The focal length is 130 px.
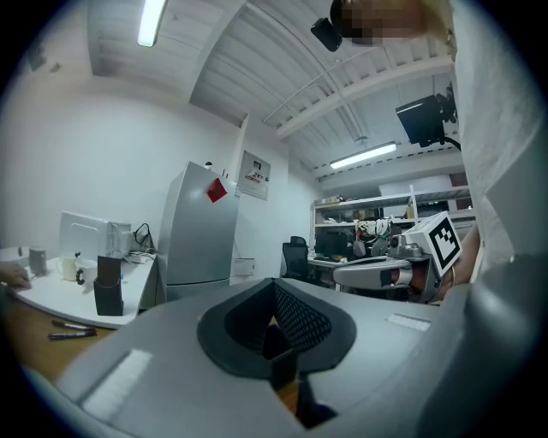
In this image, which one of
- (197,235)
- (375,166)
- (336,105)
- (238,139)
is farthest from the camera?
(375,166)

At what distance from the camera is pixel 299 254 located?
2044mm

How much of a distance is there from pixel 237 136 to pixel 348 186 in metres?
2.91

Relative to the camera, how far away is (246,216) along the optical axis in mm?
1540

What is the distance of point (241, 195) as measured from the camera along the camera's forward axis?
1523mm

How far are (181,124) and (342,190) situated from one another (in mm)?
3823

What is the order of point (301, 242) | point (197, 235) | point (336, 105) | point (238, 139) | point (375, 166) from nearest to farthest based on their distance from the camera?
point (197, 235) → point (336, 105) → point (238, 139) → point (301, 242) → point (375, 166)

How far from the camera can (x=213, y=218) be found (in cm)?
92.0

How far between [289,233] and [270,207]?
82.6cm

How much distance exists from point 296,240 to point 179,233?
169.9 centimetres

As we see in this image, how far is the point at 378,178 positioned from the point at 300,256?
8.642 ft

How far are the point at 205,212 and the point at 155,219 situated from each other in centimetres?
75.9

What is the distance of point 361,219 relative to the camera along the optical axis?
2.33 m

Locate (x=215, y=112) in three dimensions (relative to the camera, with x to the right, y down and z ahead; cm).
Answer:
(-88.2, -158.9, 152.5)

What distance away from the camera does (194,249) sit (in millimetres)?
794

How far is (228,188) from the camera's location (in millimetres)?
1032

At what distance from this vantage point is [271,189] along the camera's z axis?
1861 mm

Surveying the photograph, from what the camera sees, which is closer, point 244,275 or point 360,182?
point 244,275

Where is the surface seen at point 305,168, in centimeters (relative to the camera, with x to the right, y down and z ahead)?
(77.4, -121.7, 304.7)

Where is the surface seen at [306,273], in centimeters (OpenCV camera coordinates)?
(55.6, 94.1, 204.9)

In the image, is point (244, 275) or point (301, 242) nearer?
point (244, 275)

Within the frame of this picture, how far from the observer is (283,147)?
2.17m
